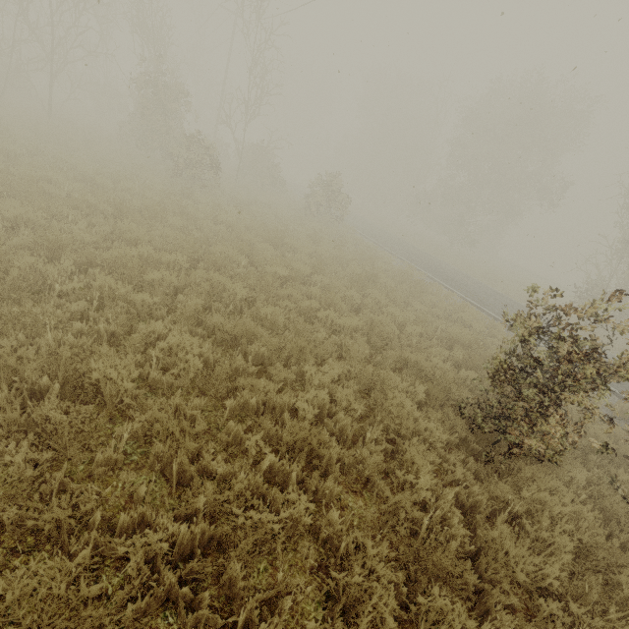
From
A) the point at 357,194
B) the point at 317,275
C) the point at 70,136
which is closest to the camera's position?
the point at 317,275

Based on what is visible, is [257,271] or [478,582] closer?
[478,582]

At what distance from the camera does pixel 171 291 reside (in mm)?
6375

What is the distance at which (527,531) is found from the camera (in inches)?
165

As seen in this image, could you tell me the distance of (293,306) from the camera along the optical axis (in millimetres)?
7562

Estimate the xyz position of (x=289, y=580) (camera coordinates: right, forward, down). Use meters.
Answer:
(-0.23, 2.88, 2.44)

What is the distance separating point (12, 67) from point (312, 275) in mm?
29139

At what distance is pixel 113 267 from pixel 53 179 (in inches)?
238

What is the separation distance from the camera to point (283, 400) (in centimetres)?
457

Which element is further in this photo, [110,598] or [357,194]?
[357,194]

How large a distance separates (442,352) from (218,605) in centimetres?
734

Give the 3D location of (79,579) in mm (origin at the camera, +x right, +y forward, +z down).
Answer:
(-1799, 2404, 2025)

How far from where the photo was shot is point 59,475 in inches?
112

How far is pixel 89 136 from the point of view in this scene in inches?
686

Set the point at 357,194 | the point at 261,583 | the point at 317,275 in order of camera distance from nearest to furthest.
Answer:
the point at 261,583, the point at 317,275, the point at 357,194

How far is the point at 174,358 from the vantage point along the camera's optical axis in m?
4.77

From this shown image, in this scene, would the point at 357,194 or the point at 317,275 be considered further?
the point at 357,194

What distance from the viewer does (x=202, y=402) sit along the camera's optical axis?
4145 millimetres

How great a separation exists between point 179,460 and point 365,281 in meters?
8.85

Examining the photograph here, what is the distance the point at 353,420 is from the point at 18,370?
4411 mm

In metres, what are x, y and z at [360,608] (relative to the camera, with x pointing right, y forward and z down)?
(0.39, 2.70, 2.53)
